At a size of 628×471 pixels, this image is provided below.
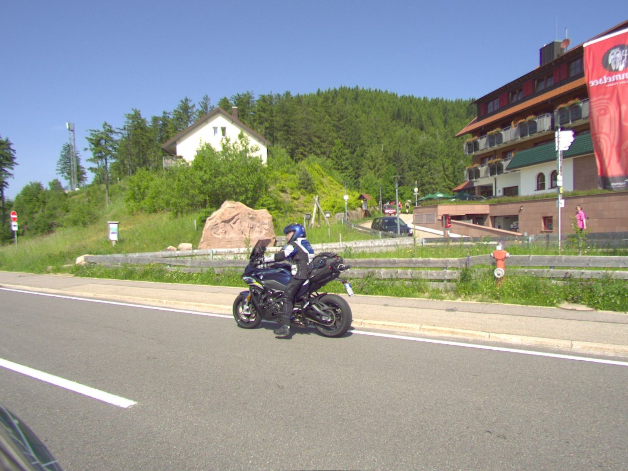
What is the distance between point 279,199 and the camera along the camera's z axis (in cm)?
3222

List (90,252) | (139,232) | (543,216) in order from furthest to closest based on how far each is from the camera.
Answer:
(543,216) > (139,232) > (90,252)

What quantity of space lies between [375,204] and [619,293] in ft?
126

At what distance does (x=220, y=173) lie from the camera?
26.4 metres

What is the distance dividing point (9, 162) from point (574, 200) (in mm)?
96525

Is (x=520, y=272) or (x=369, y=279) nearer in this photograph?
(x=369, y=279)

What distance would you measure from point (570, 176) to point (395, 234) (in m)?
14.2

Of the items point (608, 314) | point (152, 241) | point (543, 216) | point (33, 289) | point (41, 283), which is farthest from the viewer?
point (543, 216)

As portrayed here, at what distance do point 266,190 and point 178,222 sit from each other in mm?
9406

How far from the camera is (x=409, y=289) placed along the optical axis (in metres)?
8.45

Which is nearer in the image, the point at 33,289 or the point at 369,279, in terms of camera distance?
the point at 369,279

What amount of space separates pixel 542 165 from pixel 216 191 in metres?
22.9

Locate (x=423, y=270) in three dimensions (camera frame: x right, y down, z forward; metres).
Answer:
(2.52, 0.77, 8.92)

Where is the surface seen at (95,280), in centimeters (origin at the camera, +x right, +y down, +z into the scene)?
(-774, 153, 1423)

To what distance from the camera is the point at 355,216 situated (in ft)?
122

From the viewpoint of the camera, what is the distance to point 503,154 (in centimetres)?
4069

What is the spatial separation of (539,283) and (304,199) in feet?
101

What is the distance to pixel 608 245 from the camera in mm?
10292

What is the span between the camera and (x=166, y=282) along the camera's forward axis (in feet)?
40.3

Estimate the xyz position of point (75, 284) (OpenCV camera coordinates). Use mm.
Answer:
(-7733, 1555, 13063)

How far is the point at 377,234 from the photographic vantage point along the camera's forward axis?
71.3 feet

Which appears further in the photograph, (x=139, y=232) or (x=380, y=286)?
(x=139, y=232)

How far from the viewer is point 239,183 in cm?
2493
